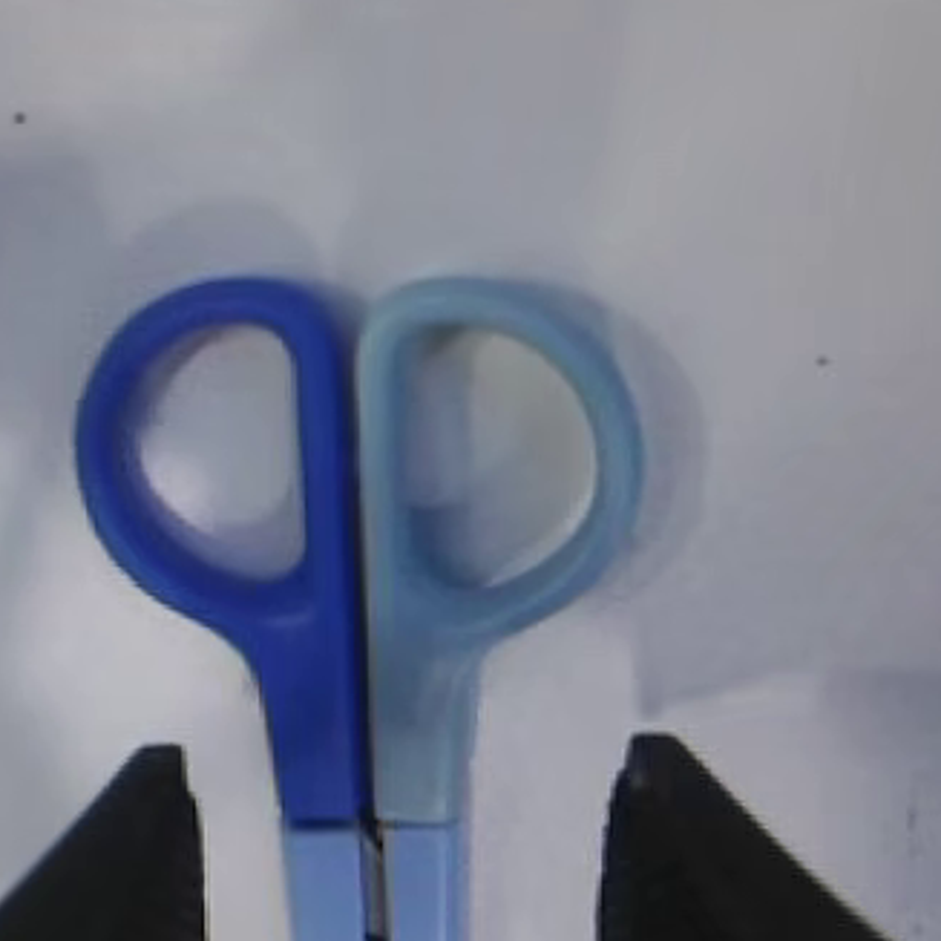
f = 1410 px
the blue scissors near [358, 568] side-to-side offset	0.3 centimeters to the left
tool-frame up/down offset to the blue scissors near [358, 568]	0.9 centimeters up
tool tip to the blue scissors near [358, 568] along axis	2.2 centimeters
